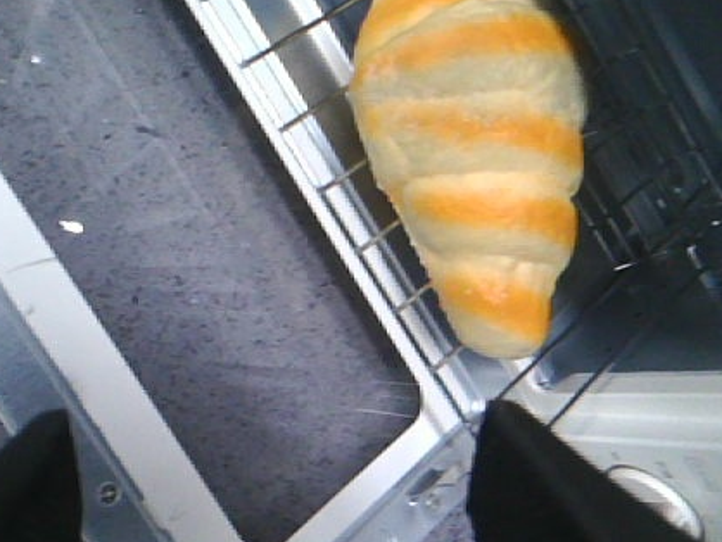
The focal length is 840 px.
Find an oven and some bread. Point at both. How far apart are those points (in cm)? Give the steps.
Oven: at (109, 175), depth ≈ 30.7 cm
Bread: at (465, 92), depth ≈ 23.6 cm
Difference across the image ≈ 11.5 cm
Depth difference = 30.7 - 23.6 = 7.1 cm
Distance = √(difference across the image² + depth difference²) = √(11.5² + 7.1²) = 13.5 cm
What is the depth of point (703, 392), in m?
0.271
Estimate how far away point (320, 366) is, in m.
0.337
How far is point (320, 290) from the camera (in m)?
0.343
